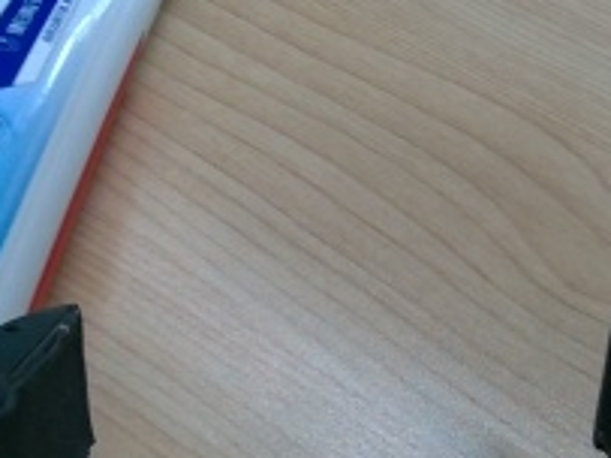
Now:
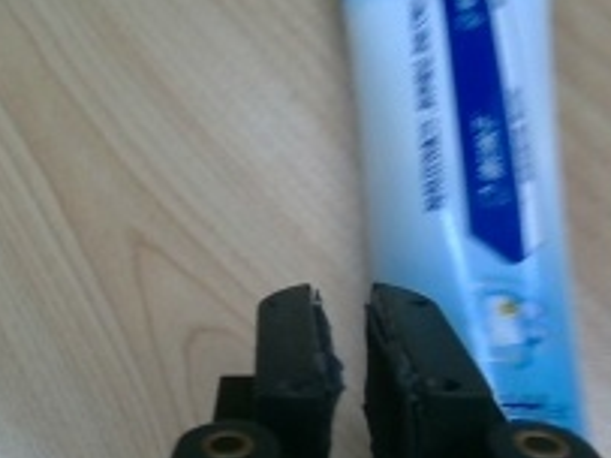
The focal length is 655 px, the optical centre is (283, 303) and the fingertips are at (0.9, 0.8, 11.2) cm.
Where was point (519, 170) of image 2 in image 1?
[44, 32]
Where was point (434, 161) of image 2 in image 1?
out of view
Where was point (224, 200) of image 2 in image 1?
out of view
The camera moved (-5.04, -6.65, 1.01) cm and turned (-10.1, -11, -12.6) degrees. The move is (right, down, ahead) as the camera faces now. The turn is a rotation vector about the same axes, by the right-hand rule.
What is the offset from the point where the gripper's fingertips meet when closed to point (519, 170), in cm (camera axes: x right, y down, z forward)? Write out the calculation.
Match in image 1: (44, 32)
Lens distortion: small
Without the rotation = (44, 32) rotated by (10.1, 11, 12.6) degrees = (242, -135)
Parallax in y = -135 - 170 = -305 px
Pixels from centre = -135 - 303 = -438 px
Depth = (focal length * move down - pixels from centre * move ahead) / parallax = (655 * (-6.65) - (-438) * 1.01) / (-305) = (-4355.75 - (-442.38)) / (-305) = -3913.37 / (-305) = 12.8 cm
Right of the camera = (x - centre x) * depth / focal length = (519 - 283) * 12.8 / 655 = 4.6 cm
Down from the camera = (y - centre y) * depth / focal length = (170 - 303) * 12.8 / 655 = -2.6 cm
From the fingertips = (right, down, depth) - fingertips = (4.6, -2.6, 12.8) - (0.9, 0.8, 11.2) = (3.7, -3.4, 1.6) cm
Is that point where the fingertips would close? no
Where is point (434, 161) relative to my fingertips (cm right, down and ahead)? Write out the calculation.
Match in image 1: out of view, so can't triangulate
Depth ≈ 13.1 cm
Right of the camera = (x - centre x) * depth / focal length = (434 - 283) * 13.1 / 655 = 3.0 cm
Down from the camera = (y - centre y) * depth / focal length = (161 - 303) * 13.1 / 655 = -2.8 cm
From the fingertips = (right, down, depth) - fingertips = (3.0, -2.8, 13.1) - (0.9, 0.8, 11.2) = (2.1, -3.6, 1.9) cm
Is that point where the fingertips would close? no
